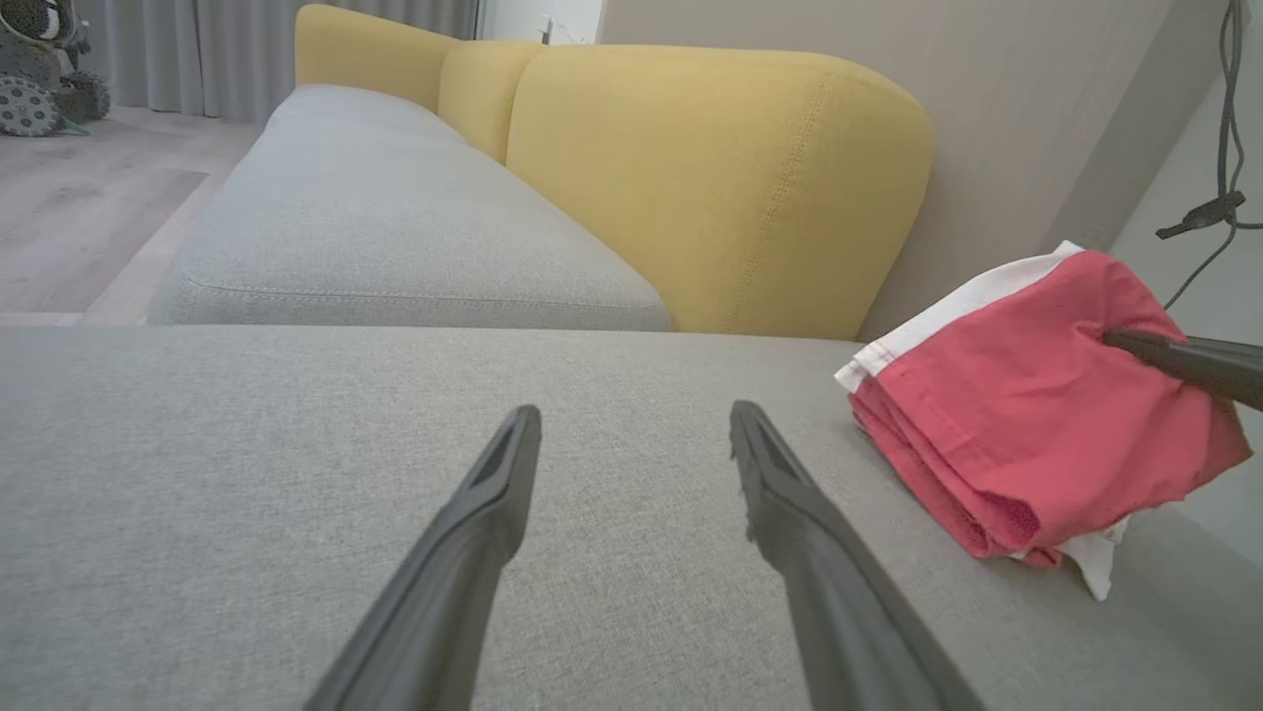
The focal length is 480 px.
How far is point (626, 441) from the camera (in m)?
0.266
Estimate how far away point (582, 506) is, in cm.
21.7
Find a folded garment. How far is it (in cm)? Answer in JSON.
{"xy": [1035, 424], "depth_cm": 26.2}
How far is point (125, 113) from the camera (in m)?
2.189
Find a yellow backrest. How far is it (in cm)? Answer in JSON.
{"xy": [710, 179], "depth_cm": 65.7}
